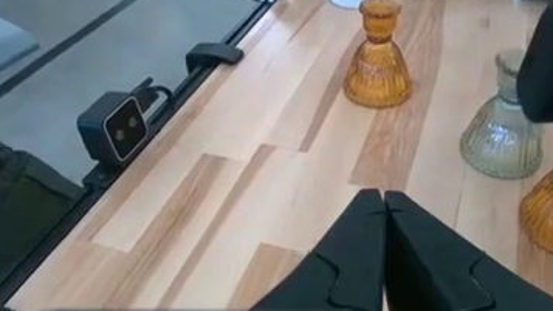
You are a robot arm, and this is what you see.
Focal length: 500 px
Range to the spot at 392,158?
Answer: The z-distance from the camera to the spot at 392,158 is 41.5 cm.
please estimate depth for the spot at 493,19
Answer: The estimated depth of the spot at 493,19 from the camera is 57.3 cm.
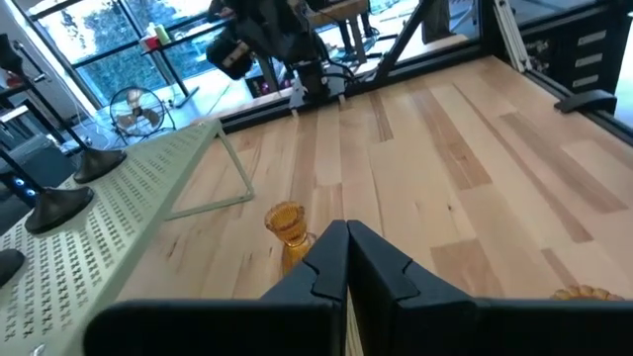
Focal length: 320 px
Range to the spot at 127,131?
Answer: The z-distance from the camera to the spot at 127,131 is 371.7 cm.
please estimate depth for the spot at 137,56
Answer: The estimated depth of the spot at 137,56 from the camera is 424.4 cm.
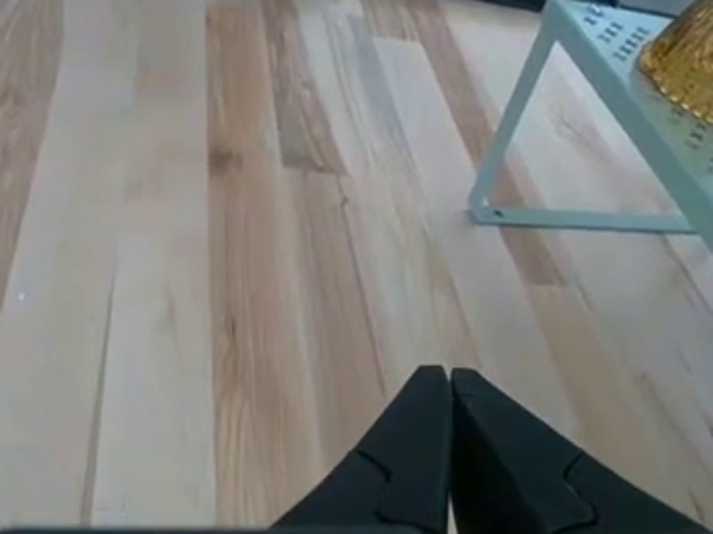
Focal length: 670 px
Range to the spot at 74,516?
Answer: The z-distance from the camera to the spot at 74,516 is 23.4 cm.
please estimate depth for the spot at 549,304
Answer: The estimated depth of the spot at 549,304 from the camera is 37.0 cm.
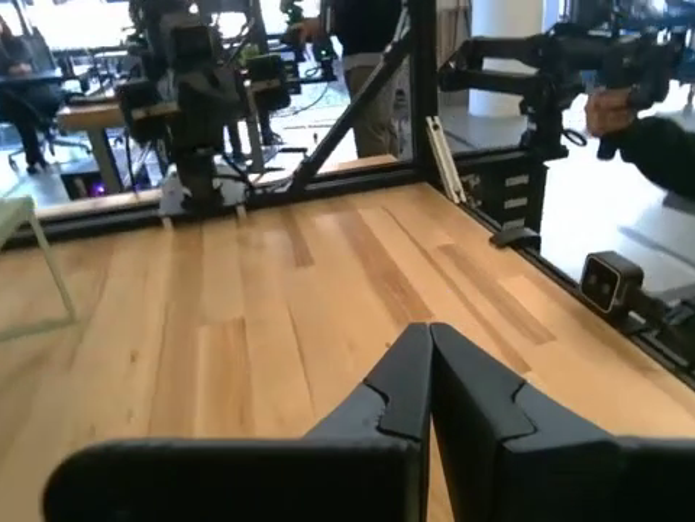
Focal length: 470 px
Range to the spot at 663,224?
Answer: The z-distance from the camera to the spot at 663,224 is 233.0 cm.
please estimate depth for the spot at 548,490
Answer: The estimated depth of the spot at 548,490 from the camera is 4.4 cm.
